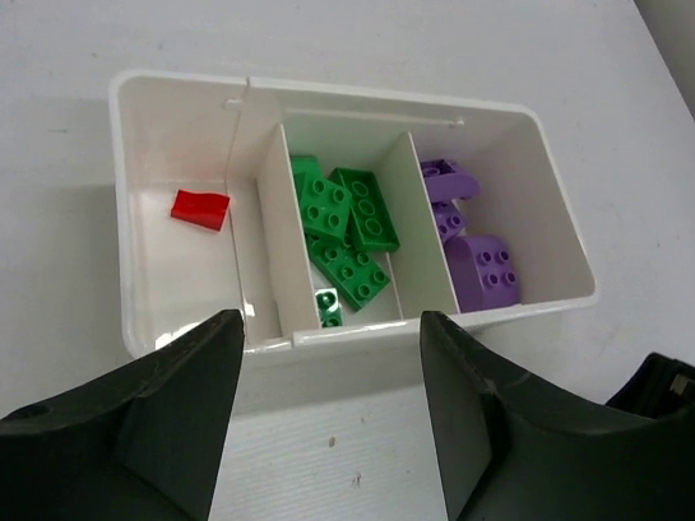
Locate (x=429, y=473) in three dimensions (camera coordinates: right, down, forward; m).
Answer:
(0.052, 0.136, 0.315)

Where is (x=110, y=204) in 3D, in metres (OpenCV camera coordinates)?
(-0.143, -0.034, 0.302)

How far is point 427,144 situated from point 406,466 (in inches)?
8.39

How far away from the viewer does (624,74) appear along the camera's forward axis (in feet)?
1.951

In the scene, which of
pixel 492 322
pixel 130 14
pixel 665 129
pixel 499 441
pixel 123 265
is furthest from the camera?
pixel 665 129

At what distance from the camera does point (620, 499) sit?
0.150 ft

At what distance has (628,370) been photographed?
0.415 meters

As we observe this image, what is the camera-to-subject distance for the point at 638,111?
576 millimetres

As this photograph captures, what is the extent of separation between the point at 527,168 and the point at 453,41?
0.692 ft

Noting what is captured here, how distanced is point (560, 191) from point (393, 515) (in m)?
0.228

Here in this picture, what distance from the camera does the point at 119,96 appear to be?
230 mm

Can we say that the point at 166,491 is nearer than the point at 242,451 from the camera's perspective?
Yes

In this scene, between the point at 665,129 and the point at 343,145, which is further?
the point at 665,129

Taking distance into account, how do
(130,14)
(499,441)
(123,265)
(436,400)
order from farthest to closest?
(130,14) → (123,265) → (436,400) → (499,441)

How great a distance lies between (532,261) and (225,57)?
268mm

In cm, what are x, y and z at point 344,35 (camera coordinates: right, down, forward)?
(-0.2, -19.5, 43.1)

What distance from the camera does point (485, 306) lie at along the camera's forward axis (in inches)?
13.11

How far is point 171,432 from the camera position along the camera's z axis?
0.091 meters

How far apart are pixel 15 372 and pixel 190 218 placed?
12.3 cm

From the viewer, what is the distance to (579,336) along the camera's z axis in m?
0.408

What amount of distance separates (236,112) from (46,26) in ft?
0.543

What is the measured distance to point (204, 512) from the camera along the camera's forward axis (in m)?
0.112

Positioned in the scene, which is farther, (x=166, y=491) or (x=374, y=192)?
(x=374, y=192)
